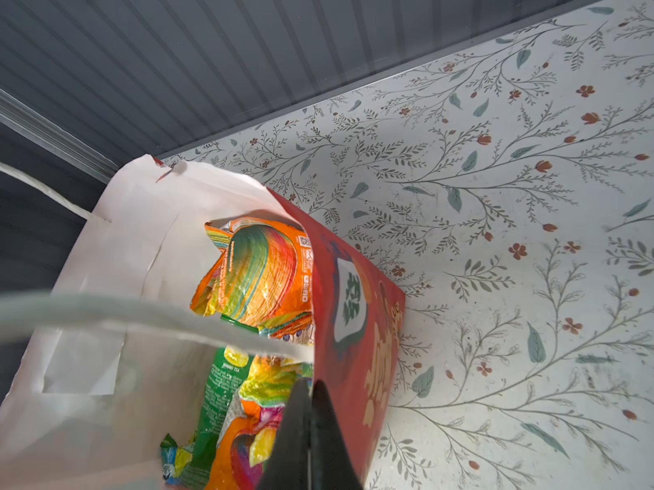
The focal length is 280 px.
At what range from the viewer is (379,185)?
0.413 metres

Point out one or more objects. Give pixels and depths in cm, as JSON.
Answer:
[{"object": "red wall", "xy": [357, 339], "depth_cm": 12.3}]

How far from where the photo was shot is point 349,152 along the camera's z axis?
45.6cm

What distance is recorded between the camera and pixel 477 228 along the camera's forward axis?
1.114 ft

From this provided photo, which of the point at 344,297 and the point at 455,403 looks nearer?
the point at 344,297

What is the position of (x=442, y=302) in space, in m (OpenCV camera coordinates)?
(0.130, 0.061, 0.325)

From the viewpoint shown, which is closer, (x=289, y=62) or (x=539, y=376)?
(x=539, y=376)

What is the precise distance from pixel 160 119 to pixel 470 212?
0.684 metres

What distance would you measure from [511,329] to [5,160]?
39.03 inches

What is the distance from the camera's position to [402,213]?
15.05 inches

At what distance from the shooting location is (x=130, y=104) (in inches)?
23.12

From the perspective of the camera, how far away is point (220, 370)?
0.189m

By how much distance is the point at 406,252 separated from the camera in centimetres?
36.1

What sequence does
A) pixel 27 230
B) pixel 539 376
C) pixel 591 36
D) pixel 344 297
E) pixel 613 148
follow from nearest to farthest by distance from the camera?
pixel 344 297, pixel 539 376, pixel 613 148, pixel 591 36, pixel 27 230

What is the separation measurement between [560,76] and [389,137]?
220 mm

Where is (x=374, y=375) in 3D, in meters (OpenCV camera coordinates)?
(0.025, 0.065, 0.150)

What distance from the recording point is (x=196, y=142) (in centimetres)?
65.5

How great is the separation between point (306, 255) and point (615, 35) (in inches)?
19.32
